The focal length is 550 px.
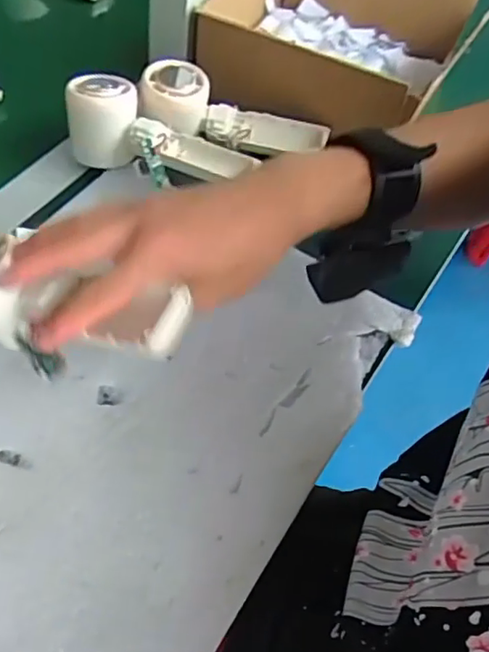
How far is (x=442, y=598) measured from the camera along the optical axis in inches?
10.59

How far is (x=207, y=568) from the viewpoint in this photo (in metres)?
0.297

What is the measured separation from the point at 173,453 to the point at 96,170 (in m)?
0.265

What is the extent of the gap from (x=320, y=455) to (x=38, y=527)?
0.588 ft

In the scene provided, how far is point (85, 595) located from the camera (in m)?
0.276

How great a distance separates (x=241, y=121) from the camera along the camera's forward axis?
1.748 ft

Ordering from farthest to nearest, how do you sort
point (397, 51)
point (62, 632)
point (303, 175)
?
point (397, 51) → point (303, 175) → point (62, 632)

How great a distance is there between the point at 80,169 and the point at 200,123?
11.0cm

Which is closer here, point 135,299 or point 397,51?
point 135,299

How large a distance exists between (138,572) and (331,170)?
0.817 feet

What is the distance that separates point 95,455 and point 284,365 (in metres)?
0.146

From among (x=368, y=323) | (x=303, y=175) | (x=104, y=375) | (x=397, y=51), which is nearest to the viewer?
(x=303, y=175)

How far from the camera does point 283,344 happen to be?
405 mm

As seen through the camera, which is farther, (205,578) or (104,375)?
(104,375)

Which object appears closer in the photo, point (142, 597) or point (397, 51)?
point (142, 597)

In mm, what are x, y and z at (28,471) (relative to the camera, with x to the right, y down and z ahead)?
(-134, 91, 318)

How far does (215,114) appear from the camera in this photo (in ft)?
1.696

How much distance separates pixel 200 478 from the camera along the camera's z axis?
13.11 inches

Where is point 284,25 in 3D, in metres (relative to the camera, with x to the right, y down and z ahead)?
(0.033, -0.299, 0.657)

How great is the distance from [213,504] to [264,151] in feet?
1.042

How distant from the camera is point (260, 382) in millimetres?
385

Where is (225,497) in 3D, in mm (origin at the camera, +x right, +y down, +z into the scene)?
(-12, 107, 325)

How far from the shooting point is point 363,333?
16.84 inches
